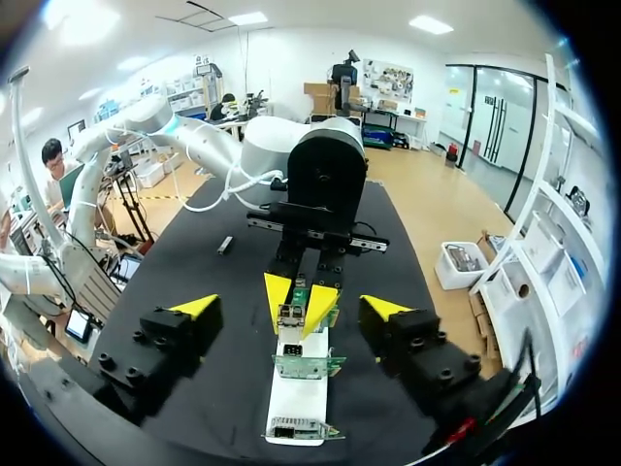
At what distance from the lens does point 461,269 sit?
41.40 inches

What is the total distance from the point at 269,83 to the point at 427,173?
9.648ft

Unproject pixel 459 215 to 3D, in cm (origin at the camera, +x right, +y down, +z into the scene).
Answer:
(182.0, -12.9, 177.8)

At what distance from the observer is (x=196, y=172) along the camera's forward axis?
2.650 metres

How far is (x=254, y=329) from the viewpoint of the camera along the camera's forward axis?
1.010 feet

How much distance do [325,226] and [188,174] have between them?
305.1 cm

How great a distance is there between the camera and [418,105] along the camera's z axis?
115.43 inches

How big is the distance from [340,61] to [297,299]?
3.666 metres

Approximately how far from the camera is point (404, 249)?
0.447 meters

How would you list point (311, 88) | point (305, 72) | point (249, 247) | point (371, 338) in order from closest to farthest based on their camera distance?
point (371, 338)
point (249, 247)
point (311, 88)
point (305, 72)

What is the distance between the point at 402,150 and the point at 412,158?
37.3 cm

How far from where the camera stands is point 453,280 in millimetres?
1049

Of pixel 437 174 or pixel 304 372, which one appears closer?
pixel 304 372

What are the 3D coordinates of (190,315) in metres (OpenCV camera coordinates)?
(-0.047, 0.039, 0.075)

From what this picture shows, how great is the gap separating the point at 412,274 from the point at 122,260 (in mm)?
1407

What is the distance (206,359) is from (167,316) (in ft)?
0.911

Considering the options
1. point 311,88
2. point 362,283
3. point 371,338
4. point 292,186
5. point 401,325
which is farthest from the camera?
point 311,88

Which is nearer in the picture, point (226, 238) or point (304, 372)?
point (304, 372)

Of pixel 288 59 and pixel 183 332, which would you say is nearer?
pixel 183 332

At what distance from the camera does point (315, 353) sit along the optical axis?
256 mm

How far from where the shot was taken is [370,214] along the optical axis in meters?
0.553

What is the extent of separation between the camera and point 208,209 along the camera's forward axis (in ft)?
1.847

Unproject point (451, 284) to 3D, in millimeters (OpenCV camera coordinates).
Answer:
(1071, 408, 1088)
